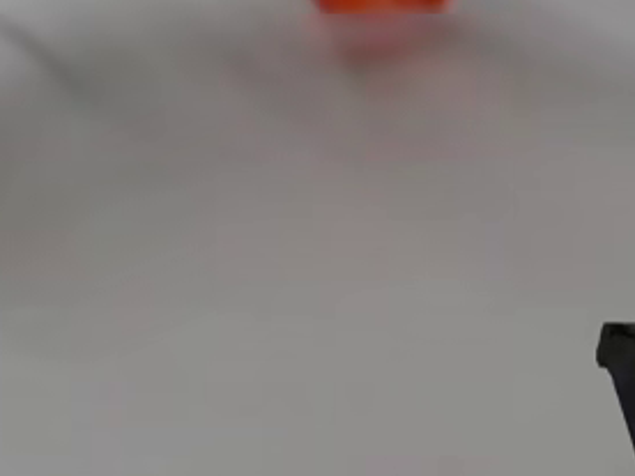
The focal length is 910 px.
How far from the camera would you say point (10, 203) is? About 0.294 m
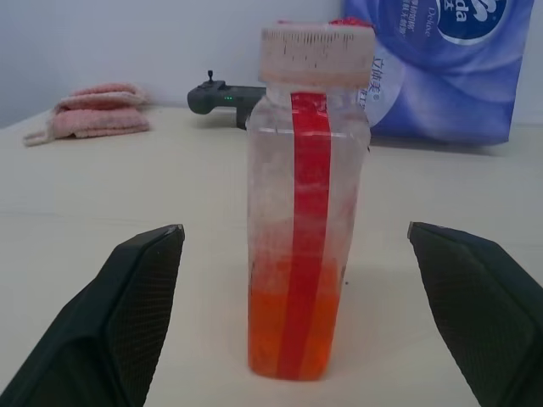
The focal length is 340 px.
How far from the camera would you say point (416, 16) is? About 0.419 m
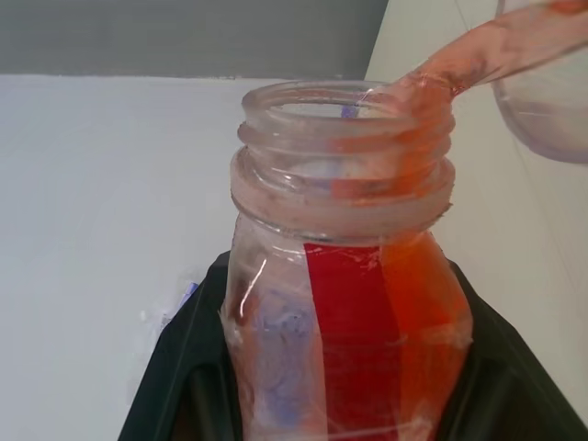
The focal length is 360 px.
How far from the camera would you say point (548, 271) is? About 0.278 m
